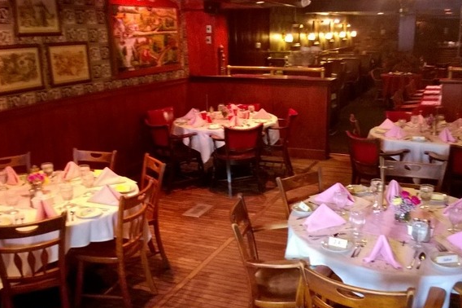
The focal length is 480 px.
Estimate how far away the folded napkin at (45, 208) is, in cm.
328.9
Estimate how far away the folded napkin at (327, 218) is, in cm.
305.1
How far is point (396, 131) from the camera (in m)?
5.656
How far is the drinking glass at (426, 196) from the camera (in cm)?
357.6
